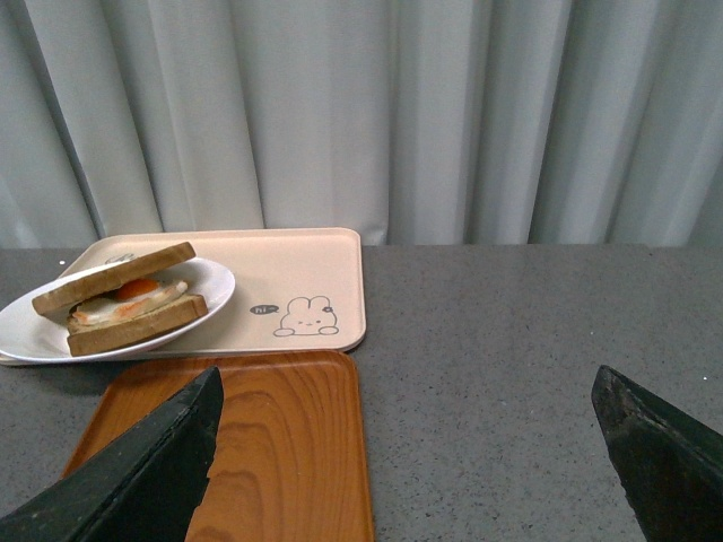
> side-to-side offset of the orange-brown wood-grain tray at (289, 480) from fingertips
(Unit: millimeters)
Left 61 millimeters.
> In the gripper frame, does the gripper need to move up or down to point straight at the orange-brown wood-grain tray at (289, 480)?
Down.
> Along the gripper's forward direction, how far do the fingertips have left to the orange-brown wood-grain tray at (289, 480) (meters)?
About 0.132 meters.
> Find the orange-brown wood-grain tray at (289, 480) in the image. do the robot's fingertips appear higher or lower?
Higher.
